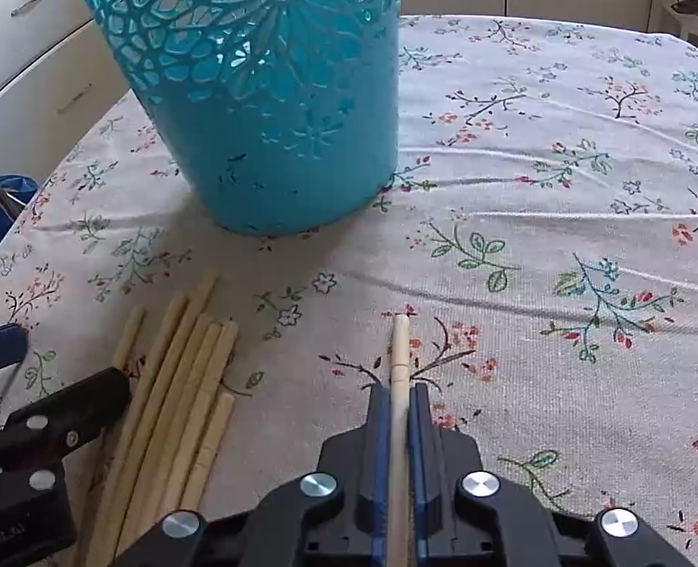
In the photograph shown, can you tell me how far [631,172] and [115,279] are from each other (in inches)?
9.94

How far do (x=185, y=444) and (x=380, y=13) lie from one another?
0.520 ft

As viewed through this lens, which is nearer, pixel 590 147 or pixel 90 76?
pixel 590 147

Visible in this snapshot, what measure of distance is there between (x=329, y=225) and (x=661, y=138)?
0.186 meters

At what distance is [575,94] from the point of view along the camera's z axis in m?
0.222

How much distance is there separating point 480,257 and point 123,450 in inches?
5.90

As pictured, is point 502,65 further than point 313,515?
Yes

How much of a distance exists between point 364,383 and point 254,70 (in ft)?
0.345

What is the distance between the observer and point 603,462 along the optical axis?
10.5 centimetres

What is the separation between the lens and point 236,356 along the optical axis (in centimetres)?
15.3

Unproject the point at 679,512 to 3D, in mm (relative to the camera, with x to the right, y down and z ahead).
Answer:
(93, 67, 88)

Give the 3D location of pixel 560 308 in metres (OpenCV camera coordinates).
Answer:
(0.074, 0.008, 0.141)

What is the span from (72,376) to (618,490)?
0.207 meters

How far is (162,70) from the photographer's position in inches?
4.81

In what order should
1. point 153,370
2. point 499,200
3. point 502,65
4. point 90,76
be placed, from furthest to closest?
point 90,76 > point 502,65 > point 499,200 > point 153,370

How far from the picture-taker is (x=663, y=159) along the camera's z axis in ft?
0.580

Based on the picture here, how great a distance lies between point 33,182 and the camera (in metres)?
0.614

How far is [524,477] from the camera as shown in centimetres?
10.9

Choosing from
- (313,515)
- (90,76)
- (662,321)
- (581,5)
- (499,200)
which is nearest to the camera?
(313,515)

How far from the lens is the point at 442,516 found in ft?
0.233

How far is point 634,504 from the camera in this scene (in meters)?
0.094

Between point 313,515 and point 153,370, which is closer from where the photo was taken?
point 313,515

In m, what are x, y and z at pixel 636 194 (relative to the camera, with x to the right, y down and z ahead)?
(0.129, -0.042, 0.166)
